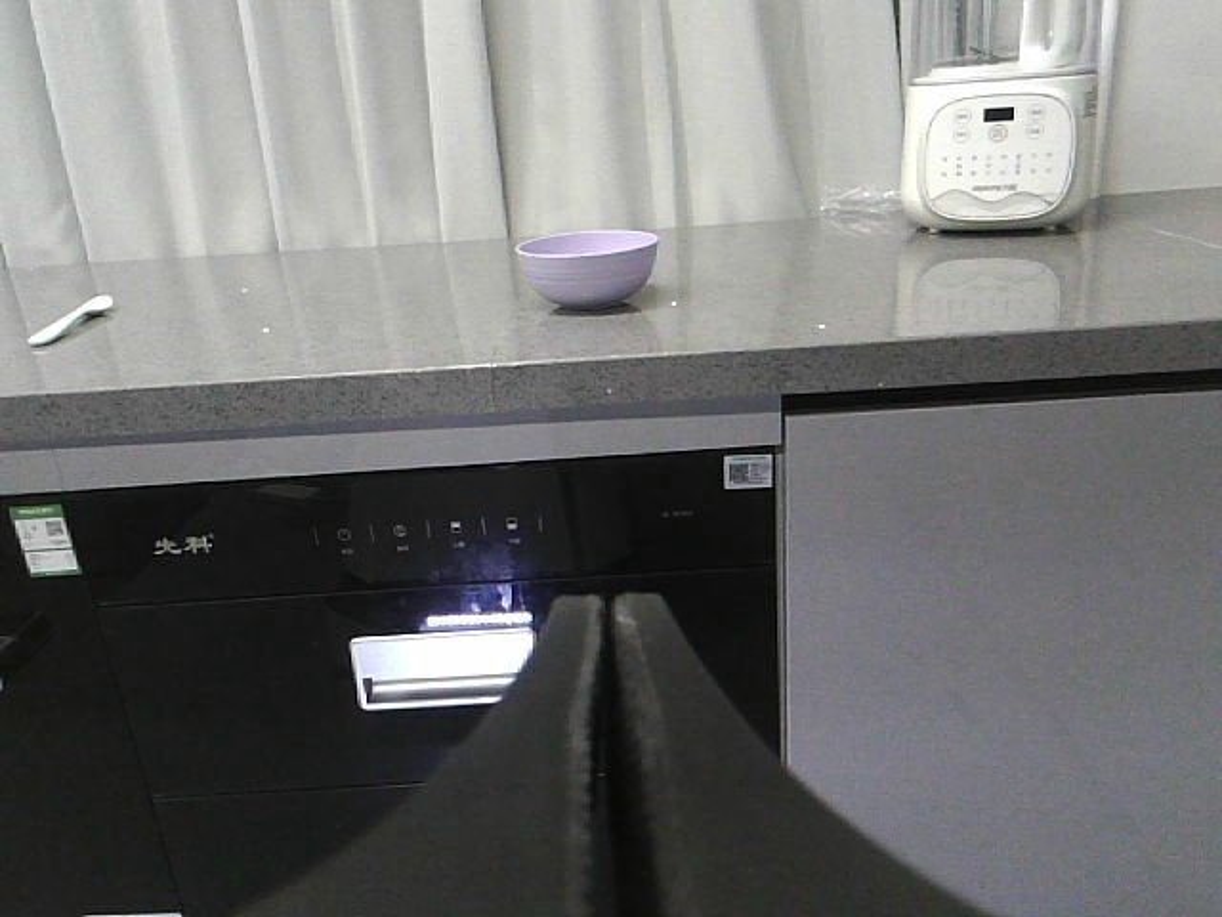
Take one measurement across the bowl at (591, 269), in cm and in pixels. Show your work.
Real size ≈ 11.4 cm
Endpoints: (525, 273), (651, 266)
Size in the image = √((651 − 525)² + (273 − 266)²) = 126 px
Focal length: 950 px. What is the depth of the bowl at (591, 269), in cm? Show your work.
Distance from the camera = focal length × real size / size in the image = 950 × 11.4 / 126 = 86.0 cm
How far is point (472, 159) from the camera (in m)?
1.30
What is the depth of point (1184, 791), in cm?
88.5
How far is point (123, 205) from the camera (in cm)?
134.6
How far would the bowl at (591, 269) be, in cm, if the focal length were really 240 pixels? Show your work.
Distance from the camera = focal length × real size / size in the image = 240 × 11.4 / 126 = 21.7 cm
